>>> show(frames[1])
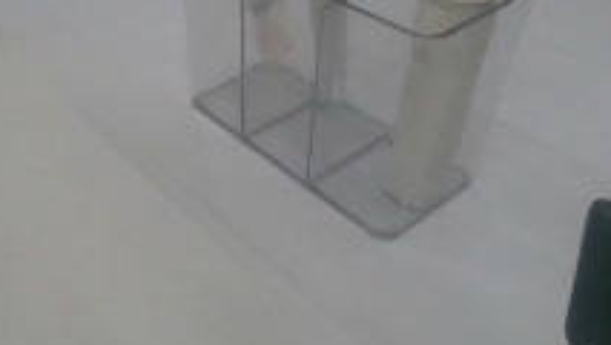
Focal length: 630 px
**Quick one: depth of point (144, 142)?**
about 28.2 centimeters

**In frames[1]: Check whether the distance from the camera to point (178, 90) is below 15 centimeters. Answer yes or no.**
no

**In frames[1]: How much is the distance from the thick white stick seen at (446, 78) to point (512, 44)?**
about 3.3 centimeters

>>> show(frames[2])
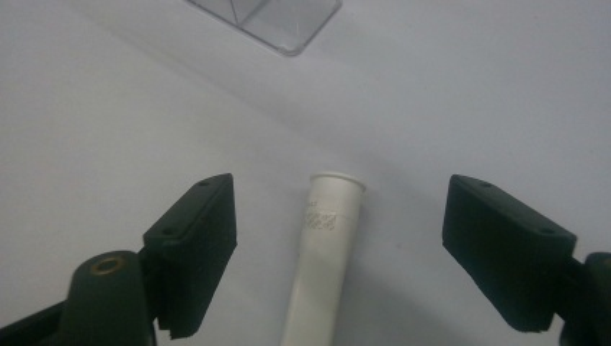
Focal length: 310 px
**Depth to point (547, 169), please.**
about 16.5 centimeters

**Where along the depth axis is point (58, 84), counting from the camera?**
about 18.6 centimeters

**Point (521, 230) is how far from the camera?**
about 6.7 centimeters

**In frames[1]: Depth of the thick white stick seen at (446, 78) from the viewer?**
about 20.9 centimeters

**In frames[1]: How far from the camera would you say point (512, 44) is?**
about 22.6 centimeters

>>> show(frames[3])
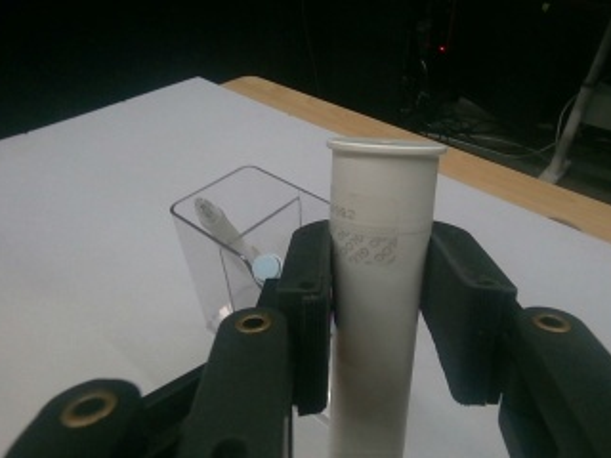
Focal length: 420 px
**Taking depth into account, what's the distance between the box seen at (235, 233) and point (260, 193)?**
about 5.6 centimeters

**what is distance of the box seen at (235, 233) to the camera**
about 21.5 centimeters

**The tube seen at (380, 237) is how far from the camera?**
about 7.6 centimeters

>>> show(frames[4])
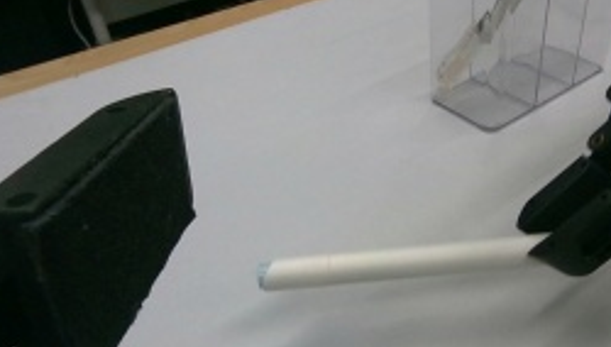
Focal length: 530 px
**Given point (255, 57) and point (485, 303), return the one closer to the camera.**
point (485, 303)

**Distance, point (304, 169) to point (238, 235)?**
about 6.0 centimeters

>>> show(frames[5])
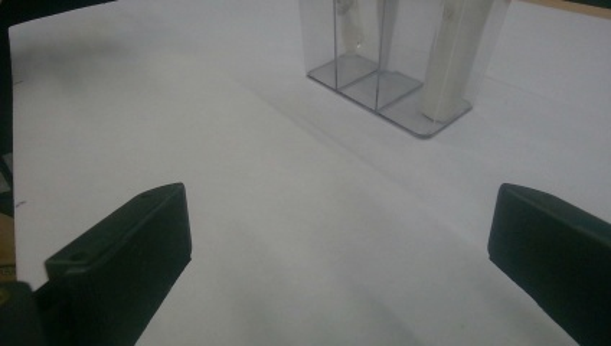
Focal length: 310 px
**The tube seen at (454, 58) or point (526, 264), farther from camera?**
the tube seen at (454, 58)

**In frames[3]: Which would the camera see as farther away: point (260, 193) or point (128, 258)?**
point (128, 258)

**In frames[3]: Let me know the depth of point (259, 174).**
about 25.9 centimeters

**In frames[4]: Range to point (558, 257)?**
about 19.6 centimeters

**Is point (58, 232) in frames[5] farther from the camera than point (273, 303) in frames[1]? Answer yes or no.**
no

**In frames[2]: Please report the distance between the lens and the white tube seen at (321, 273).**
about 12.5 centimeters

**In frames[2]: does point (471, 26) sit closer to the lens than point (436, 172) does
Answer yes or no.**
no

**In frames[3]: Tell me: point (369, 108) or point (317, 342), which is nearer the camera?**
point (317, 342)

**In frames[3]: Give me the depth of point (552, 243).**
about 35.1 centimeters

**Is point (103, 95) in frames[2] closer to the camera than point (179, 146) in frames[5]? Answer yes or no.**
yes

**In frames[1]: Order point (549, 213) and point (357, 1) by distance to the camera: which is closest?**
point (357, 1)

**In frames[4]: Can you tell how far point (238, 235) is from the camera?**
about 29.0 centimeters

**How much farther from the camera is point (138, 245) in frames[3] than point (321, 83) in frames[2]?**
17.7 centimeters

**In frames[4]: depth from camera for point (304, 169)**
about 32.5 centimeters

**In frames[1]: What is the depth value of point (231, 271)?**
about 22.7 centimeters

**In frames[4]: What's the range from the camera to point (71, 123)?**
about 40.8 centimeters

